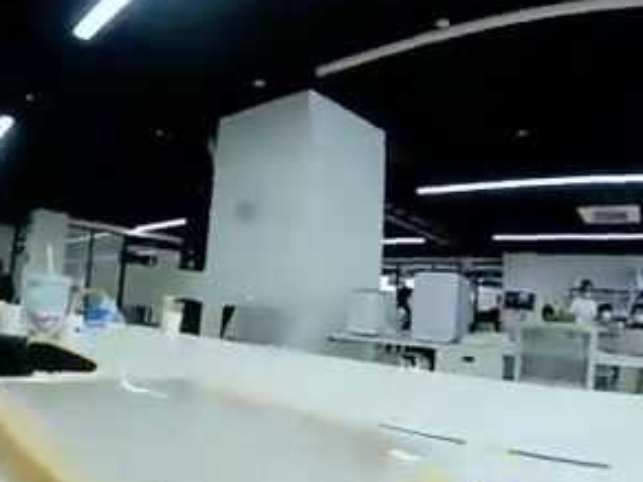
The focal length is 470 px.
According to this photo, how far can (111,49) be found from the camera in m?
3.13

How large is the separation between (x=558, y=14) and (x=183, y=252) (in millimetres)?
3851

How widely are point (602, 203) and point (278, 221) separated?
4.35 m

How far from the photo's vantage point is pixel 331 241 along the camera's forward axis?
3.50m

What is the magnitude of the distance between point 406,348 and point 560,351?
3.531ft

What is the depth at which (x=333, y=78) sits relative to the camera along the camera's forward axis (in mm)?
3617

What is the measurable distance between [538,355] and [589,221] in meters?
3.98

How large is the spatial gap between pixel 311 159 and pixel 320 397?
2.89 m

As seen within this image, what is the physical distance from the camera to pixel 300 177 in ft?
11.33

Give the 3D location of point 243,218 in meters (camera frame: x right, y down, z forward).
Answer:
(-0.622, -0.180, 3.695)

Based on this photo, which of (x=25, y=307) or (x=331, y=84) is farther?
(x=331, y=84)

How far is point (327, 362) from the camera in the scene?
1172 mm

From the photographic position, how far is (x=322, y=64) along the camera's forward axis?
3448mm

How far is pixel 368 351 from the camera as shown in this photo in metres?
3.05

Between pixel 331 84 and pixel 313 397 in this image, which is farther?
pixel 331 84

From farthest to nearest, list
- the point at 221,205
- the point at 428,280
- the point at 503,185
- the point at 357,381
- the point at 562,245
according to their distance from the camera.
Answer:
the point at 562,245
the point at 503,185
the point at 221,205
the point at 428,280
the point at 357,381

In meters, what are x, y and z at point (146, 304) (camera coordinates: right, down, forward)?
(-1.970, 0.712, 4.949)

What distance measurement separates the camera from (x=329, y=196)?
354.4 cm

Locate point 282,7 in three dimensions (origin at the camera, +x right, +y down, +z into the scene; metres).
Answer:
(-0.188, -1.566, 2.826)

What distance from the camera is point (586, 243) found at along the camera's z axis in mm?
5347

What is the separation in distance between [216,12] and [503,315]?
4582mm

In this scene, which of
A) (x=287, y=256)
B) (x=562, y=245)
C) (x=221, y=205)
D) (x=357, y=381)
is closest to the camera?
(x=357, y=381)

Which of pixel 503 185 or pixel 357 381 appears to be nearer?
pixel 357 381
